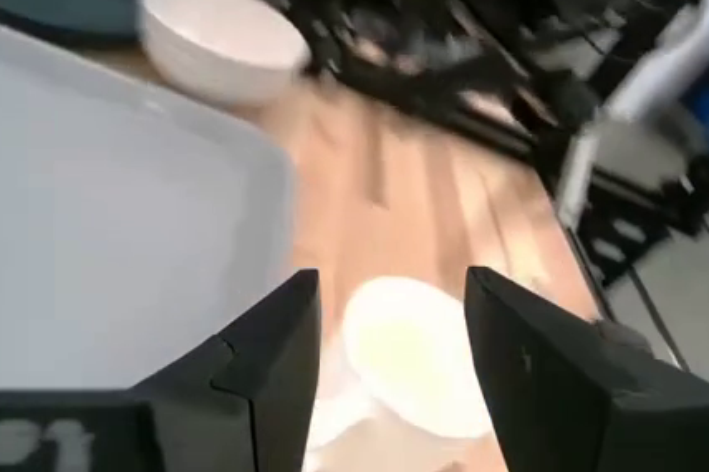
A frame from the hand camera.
- In order to align with the cup at (405, 360), should the arm translate left or right?
- Confirmed: right.
- How far does the hand have to reach forward to get level with the cup at (405, 360) in cm?
- The cup at (405, 360) is 11.1 cm ahead.
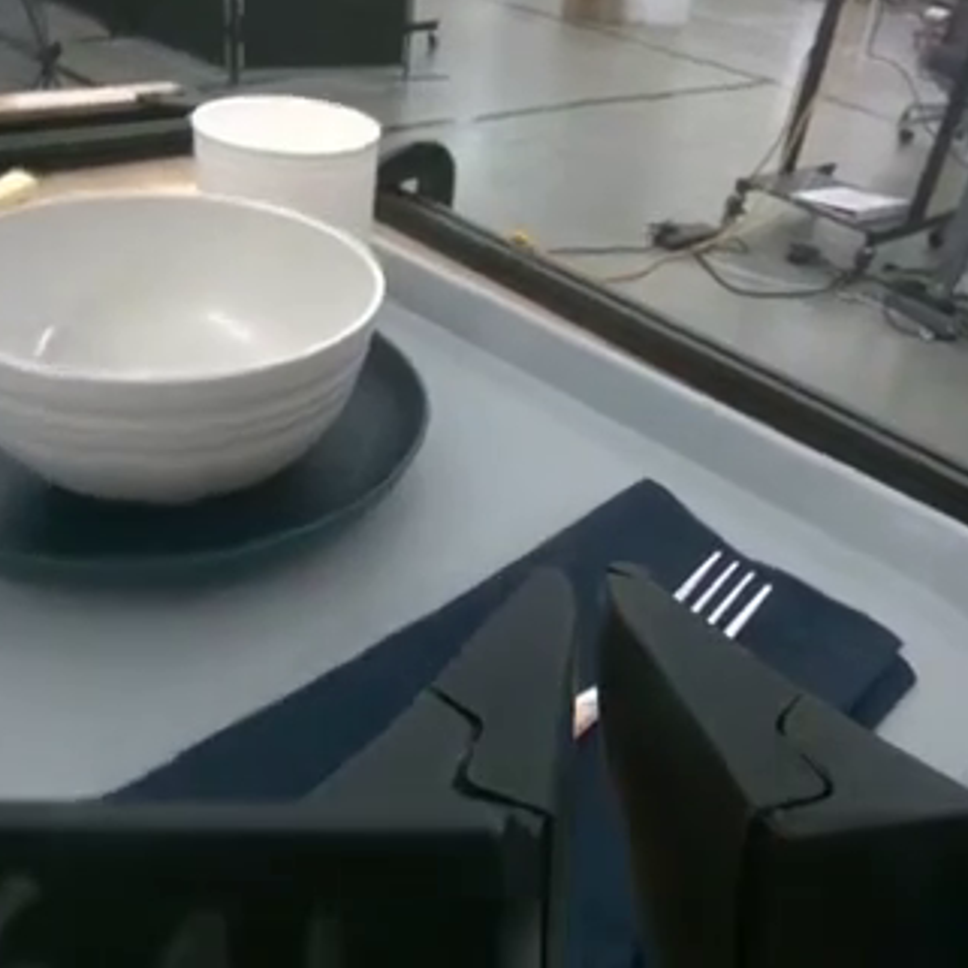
- In order to align with the white bowl at (140, 333), should the arm translate left or right?
- Confirmed: left.
- How far does the hand have to reach forward to get level with the white bowl at (140, 333) in cm?
- The white bowl at (140, 333) is 27.3 cm ahead.
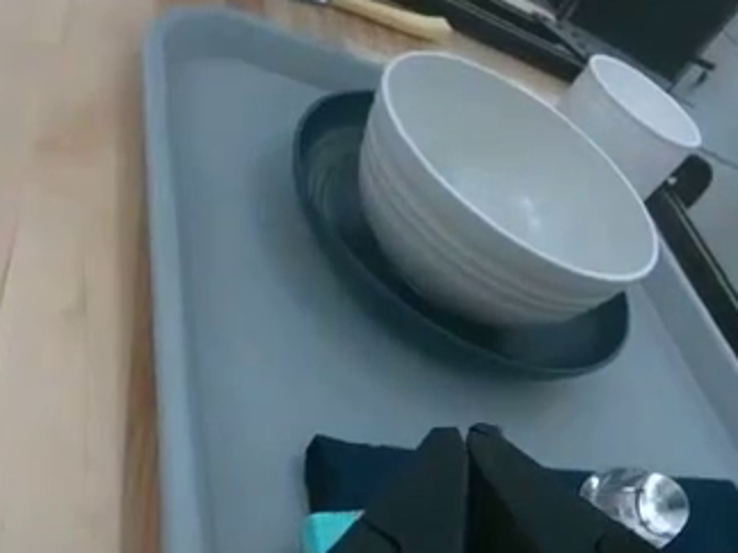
- In order to align with the dark teal plate at (341, 254), should the arm translate left or right?
- Confirmed: left.
- How far does the hand have to reach forward to get level with the dark teal plate at (341, 254) in cm?
- The dark teal plate at (341, 254) is 20.9 cm ahead.
